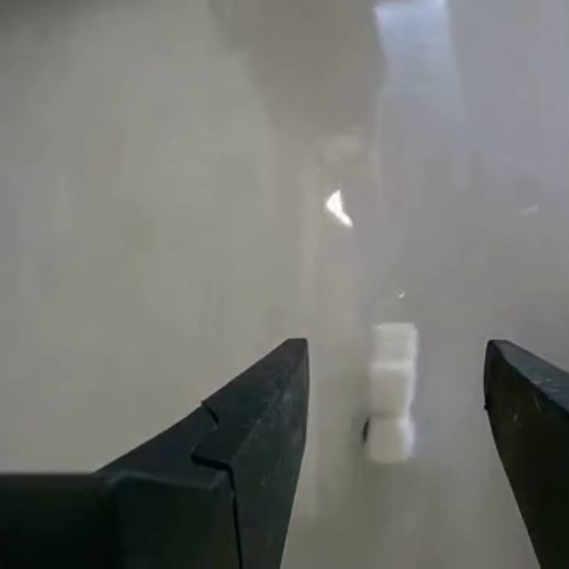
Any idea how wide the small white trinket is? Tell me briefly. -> Approximately 0.013 m.
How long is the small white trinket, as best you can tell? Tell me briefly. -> around 0.040 m
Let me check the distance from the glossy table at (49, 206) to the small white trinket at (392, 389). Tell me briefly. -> My estimate is 0.152 m.
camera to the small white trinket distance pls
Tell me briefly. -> The depth is 0.145 m.
